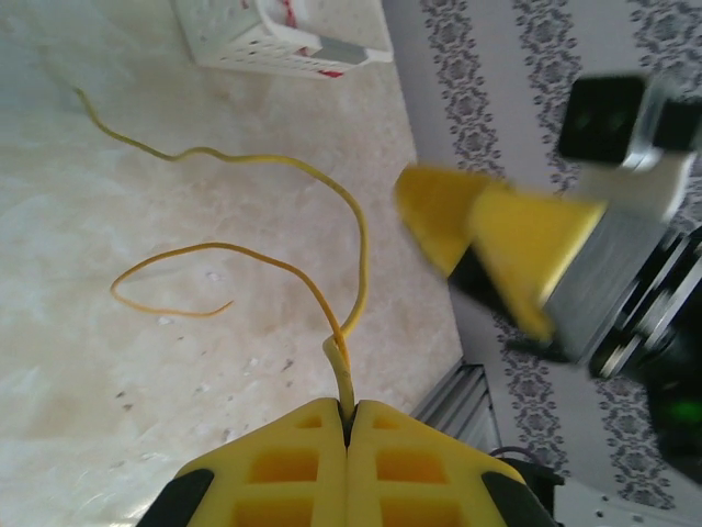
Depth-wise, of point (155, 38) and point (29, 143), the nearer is point (29, 143).
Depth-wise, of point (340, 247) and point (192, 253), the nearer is point (192, 253).
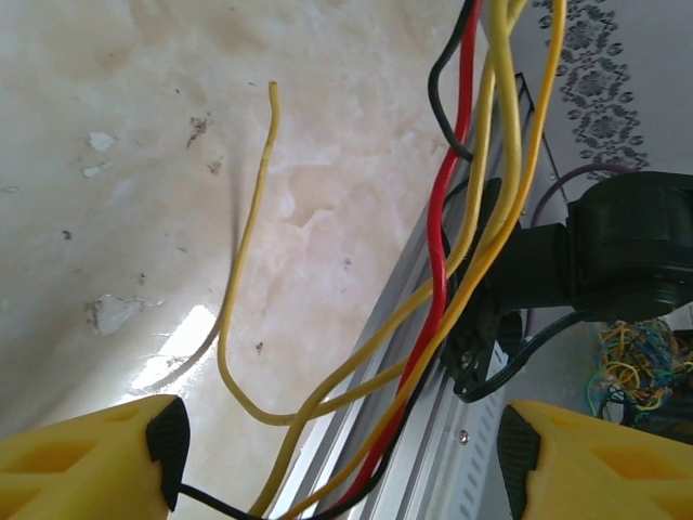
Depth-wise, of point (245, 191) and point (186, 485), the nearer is point (186, 485).
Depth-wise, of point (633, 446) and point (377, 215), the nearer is point (633, 446).
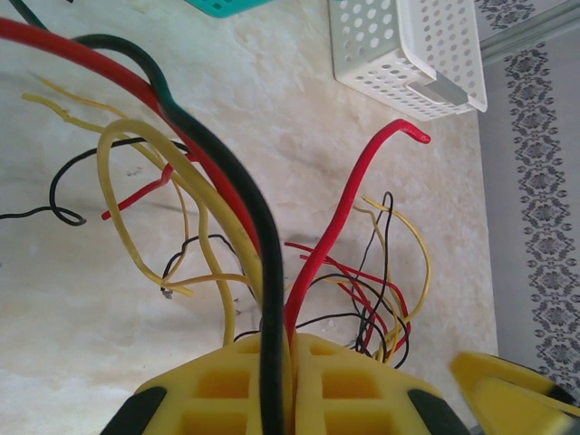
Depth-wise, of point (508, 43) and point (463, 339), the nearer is point (463, 339).
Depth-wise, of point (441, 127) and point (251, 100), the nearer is point (251, 100).
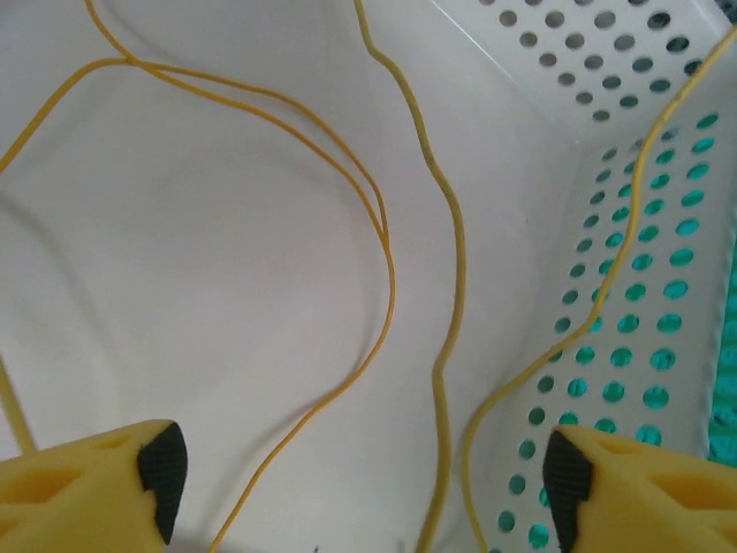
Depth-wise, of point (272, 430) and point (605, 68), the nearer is point (272, 430).
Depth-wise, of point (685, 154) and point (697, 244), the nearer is point (697, 244).
